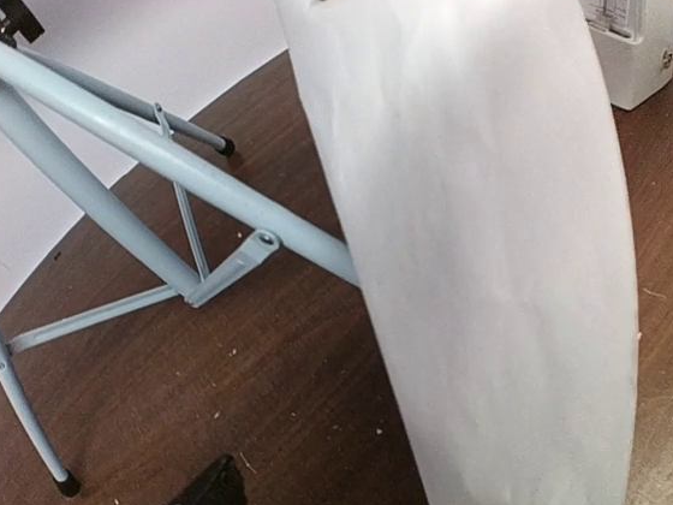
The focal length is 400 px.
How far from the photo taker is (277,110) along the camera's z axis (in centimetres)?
46.5

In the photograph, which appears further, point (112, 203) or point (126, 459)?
point (126, 459)

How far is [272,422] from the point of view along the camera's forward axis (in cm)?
24.4

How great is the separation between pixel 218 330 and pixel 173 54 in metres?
0.423

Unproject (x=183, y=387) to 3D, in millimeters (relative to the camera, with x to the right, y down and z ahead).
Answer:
(-119, 102, 284)

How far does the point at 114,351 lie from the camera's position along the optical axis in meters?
0.334

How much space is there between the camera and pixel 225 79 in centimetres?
57.0

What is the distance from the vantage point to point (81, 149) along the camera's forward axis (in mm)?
492

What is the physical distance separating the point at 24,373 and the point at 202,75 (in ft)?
1.550

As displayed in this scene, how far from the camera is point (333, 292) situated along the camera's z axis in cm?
28.6

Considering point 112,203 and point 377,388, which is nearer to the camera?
point 112,203

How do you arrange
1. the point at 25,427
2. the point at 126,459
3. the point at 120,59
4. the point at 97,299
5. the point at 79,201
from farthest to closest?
the point at 120,59 → the point at 97,299 → the point at 126,459 → the point at 25,427 → the point at 79,201

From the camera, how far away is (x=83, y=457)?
0.278 m

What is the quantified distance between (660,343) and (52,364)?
1.779 ft

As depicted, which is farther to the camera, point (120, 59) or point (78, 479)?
point (120, 59)

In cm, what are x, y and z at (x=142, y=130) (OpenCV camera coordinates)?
(-7.3, -4.6, 13.6)

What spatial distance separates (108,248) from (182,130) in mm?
197

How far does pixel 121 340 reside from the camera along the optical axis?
0.338 metres

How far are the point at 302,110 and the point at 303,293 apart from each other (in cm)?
24.4

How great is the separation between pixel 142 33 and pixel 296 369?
49.5 centimetres

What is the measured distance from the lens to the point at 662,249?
0.689 feet

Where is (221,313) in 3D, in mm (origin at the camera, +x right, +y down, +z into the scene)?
(-92, 48, 312)

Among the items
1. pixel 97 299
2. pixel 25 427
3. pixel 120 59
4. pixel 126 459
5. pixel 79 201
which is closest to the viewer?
pixel 79 201
